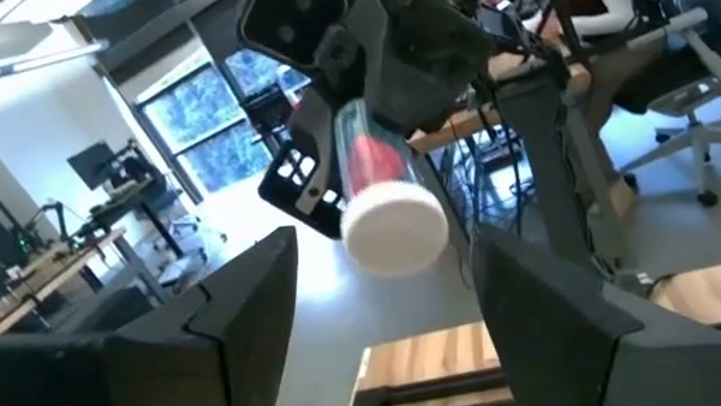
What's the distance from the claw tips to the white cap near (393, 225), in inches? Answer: ~0.2 in
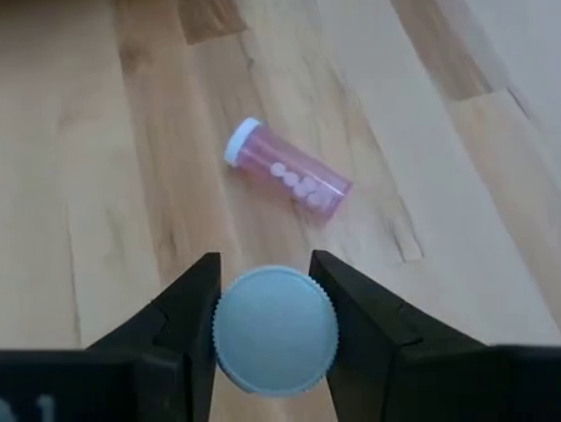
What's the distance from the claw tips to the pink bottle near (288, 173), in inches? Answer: ~4.1 in
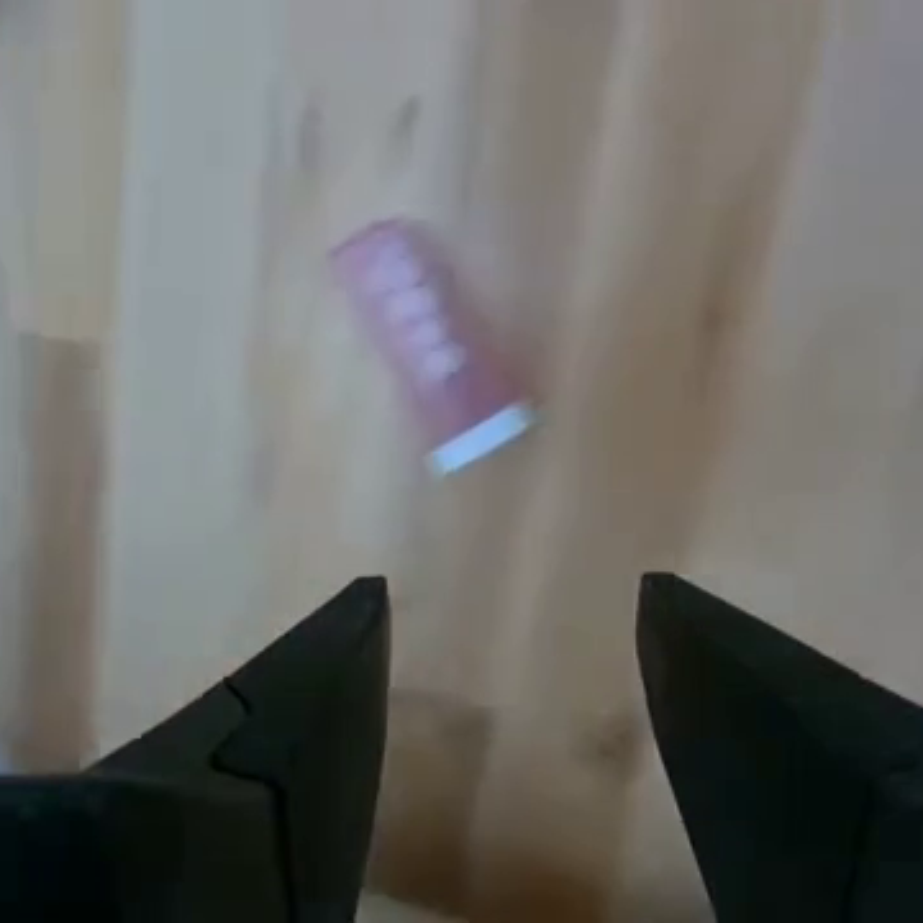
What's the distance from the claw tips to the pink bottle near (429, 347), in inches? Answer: ~5.0 in
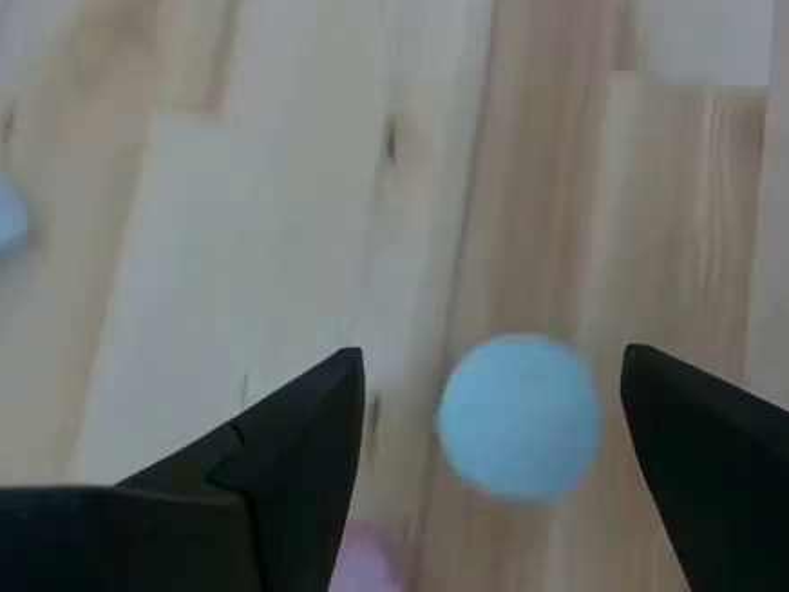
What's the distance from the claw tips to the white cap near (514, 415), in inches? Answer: ~0.6 in
